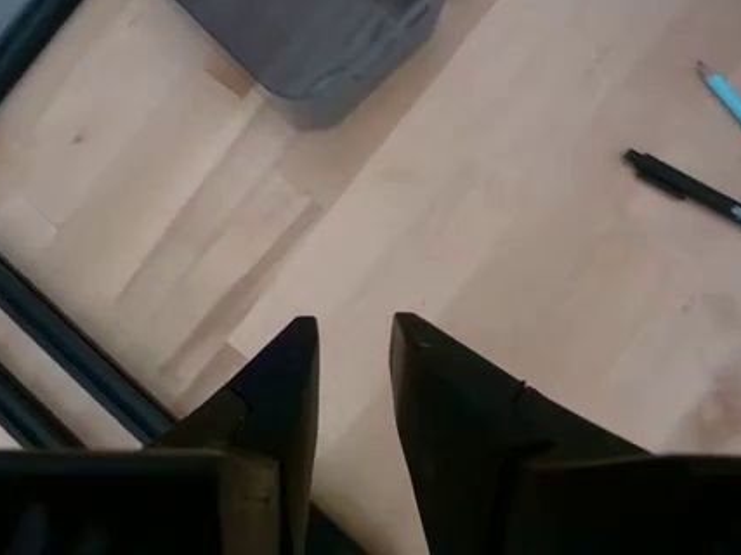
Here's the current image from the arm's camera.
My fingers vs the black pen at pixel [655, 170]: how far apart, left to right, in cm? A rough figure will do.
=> right by 20
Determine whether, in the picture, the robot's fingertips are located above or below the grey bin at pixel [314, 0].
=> below
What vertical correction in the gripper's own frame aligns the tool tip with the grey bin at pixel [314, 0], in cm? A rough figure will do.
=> up by 8
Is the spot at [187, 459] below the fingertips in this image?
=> yes
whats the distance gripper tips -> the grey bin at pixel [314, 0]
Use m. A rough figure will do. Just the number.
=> 0.33
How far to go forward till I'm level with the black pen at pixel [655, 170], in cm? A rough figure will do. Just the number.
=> 23
